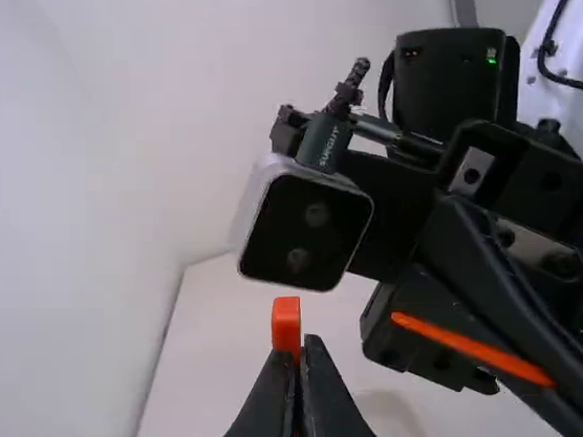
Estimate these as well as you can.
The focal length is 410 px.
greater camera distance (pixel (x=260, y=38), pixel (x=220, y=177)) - Pixel (x=220, y=177).
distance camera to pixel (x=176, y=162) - 948mm.
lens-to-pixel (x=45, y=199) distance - 629mm.
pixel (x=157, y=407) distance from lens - 661mm.
